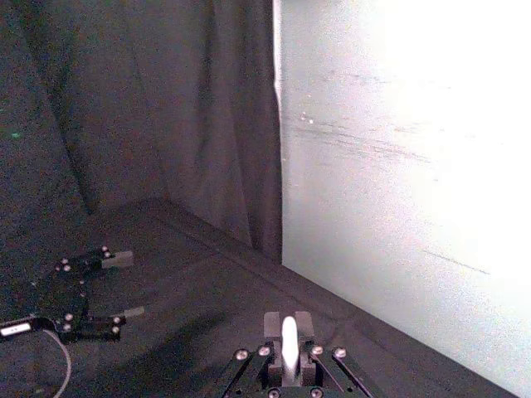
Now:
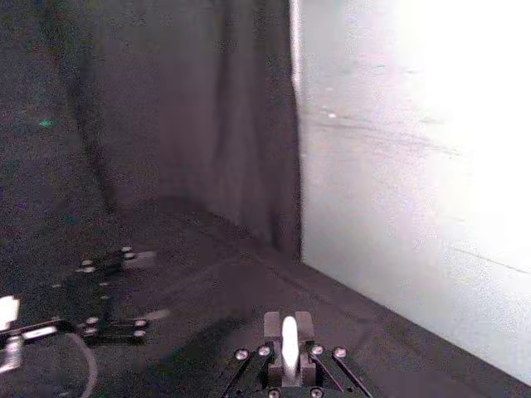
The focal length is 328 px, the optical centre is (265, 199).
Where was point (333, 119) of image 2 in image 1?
[312, 125]
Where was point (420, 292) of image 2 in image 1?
[394, 293]
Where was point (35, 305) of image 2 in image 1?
[10, 302]
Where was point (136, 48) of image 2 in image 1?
[119, 50]
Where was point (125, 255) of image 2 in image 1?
[104, 255]
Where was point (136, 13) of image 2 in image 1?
[119, 16]
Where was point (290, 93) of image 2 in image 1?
[271, 98]
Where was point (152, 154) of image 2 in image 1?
[133, 156]
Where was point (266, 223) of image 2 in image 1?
[247, 226]
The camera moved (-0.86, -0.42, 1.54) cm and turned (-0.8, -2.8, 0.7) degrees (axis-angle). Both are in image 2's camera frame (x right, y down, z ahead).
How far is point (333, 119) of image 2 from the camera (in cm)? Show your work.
In image 1: (312, 125)
Lens distortion: small
With the camera's turn undone = (312, 125) rotated by (0.8, 2.8, -0.7) degrees = (328, 119)
Disparity in x = 328 − 333 = -5 px, too small to triangulate
Depth ≈ 77.7 cm
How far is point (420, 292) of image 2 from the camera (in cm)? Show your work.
In image 1: (394, 293)
Lens distortion: small
With the camera's turn undone = (394, 293) rotated by (0.8, 2.8, -0.7) degrees = (413, 288)
Disparity in x = 413 − 420 = -7 px, too small to triangulate
Depth ≈ 75.4 cm
